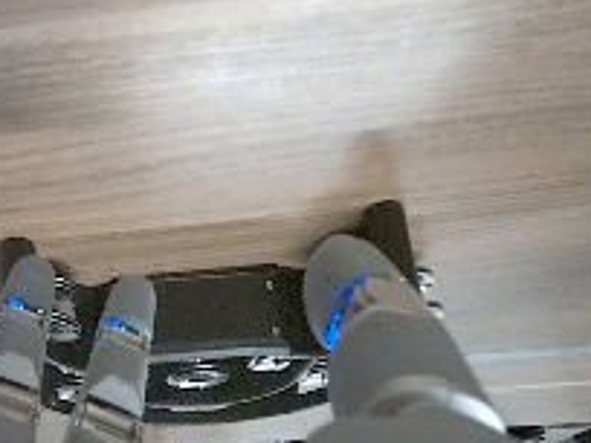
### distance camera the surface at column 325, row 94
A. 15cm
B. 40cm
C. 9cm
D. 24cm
D. 24cm

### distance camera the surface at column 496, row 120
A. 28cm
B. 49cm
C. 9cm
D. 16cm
A. 28cm

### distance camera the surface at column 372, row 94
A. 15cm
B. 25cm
B. 25cm

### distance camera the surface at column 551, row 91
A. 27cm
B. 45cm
A. 27cm

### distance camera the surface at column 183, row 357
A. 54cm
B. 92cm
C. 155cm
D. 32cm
D. 32cm

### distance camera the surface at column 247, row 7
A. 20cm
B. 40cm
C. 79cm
A. 20cm

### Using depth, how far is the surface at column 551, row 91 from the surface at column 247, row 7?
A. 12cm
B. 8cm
A. 12cm

